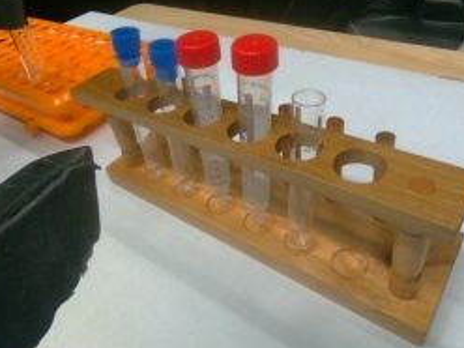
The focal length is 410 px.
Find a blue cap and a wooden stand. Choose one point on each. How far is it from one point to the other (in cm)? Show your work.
Blue cap: pixel (161, 45), depth ~ 21.3 cm
Wooden stand: pixel (377, 266), depth ~ 21.5 cm
Offset in the image plane ~ 16.2 cm
Depth offset = 21.5 - 21.3 = 0.2 cm
Total distance = sqrt(offset in the image plane**2 + depth offset**2) = sqrt(16.2**2 + 0.2**2) = 16.2 cm
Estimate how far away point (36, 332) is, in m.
0.067
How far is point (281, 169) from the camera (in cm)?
18.2
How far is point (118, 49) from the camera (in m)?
0.224
